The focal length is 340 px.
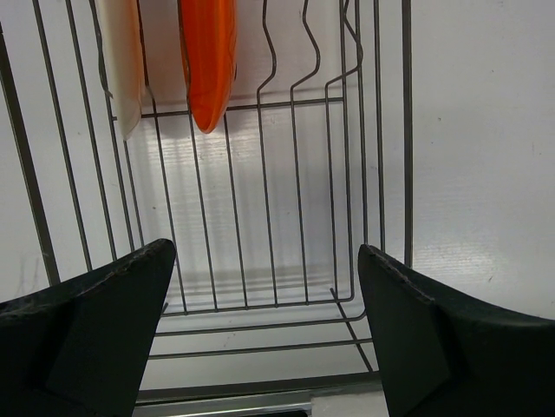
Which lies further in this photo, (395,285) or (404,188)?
(404,188)

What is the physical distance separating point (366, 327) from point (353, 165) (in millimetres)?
176

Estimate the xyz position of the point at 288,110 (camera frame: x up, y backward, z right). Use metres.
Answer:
(0.095, -0.321, 0.010)

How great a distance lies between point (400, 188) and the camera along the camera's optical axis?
0.34 meters

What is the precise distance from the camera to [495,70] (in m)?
0.32

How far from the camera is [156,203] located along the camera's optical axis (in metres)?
0.34

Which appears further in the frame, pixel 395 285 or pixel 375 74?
pixel 375 74

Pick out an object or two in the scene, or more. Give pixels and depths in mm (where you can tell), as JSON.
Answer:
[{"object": "cream-tan plate", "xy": [122, 69], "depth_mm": 209}, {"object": "small round orange plate", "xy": [207, 61]}]

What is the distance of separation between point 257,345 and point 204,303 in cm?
7.5

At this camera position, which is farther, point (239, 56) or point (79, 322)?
point (239, 56)

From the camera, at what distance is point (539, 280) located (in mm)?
361

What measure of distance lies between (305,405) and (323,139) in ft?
0.95

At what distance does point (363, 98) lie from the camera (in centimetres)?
32.0

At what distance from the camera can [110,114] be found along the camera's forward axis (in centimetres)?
31.6

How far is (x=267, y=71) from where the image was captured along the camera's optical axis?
31.3 centimetres

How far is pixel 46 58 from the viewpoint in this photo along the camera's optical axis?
30.6 cm

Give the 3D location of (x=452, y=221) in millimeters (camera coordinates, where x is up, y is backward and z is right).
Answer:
(-10, -346, 178)

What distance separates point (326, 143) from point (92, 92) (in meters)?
0.22
